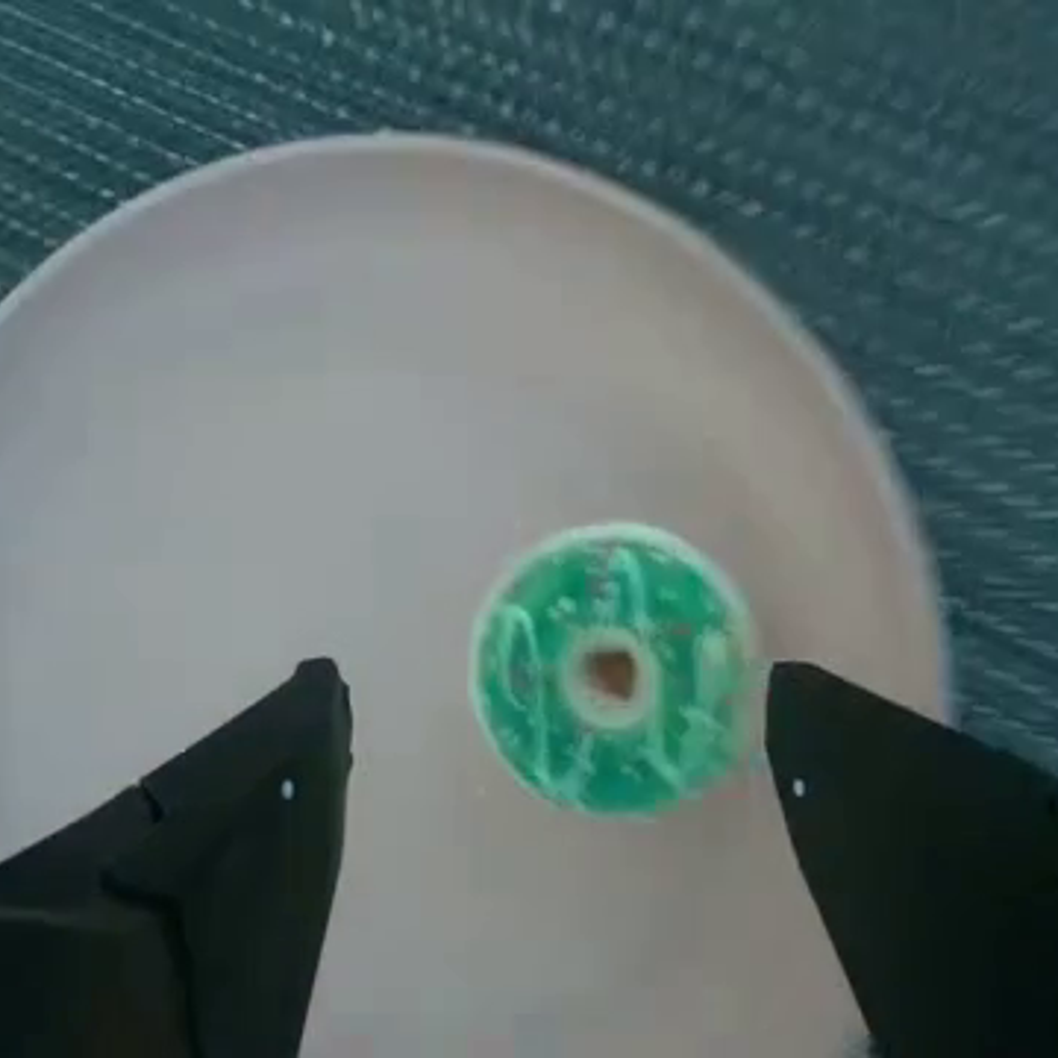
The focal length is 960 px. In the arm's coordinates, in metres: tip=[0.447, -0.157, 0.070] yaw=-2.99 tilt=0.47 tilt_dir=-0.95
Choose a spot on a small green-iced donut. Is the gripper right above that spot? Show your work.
Small green-iced donut: pixel (612, 668)
Where the gripper would land: (602, 663)
Offset right in the picture ~ 0.002 m
Offset up in the picture ~ 0.000 m
Picture right, in the arm's axes = (cos(yaw), sin(yaw)) = (cos(-2.99), sin(-2.99)) = (-0.989, -0.151)
Picture up, in the arm's axes = (-sin(yaw), cos(yaw)) = (0.151, -0.989)
Move = offset right * picture right + offset up * picture up = 0.002 * (-0.989, -0.151) + 0.000 * (0.151, -0.989) = (-0.002, 0.000) m
New position = tip + move = (0.447, -0.157) + (-0.002, 0.000) = (0.445, -0.157) m
Length of the move = sqrt((-0.002)**2 + 0.000**2) = 0.002 m
Lined up (within 0.02 m)? 0.002 < 0.02, so yes
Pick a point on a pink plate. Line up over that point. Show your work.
Pink plate: pixel (265, 442)
Where the gripper would land: (602, 663)
Offset right in the picture ~ -0.067 m
Offset up in the picture ~ 0.042 m
Picture right, in the arm's axes = (cos(yaw), sin(yaw)) = (cos(-2.99), sin(-2.99)) = (-0.989, -0.151)
Picture up, in the arm's axes = (-sin(yaw), cos(yaw)) = (0.151, -0.989)
Move = offset right * picture right + offset up * picture up = -0.067 * (-0.989, -0.151) + 0.042 * (0.151, -0.989) = (0.073, -0.031) m
New position = tip + move = (0.447, -0.157) + (0.073, -0.031) = (0.520, -0.188) m
Length of the move = sqrt(0.073**2 + (-0.031)**2) = 0.079 m
Lined up before the move (within 0.02 m)? 0.079 >= 0.02, so no
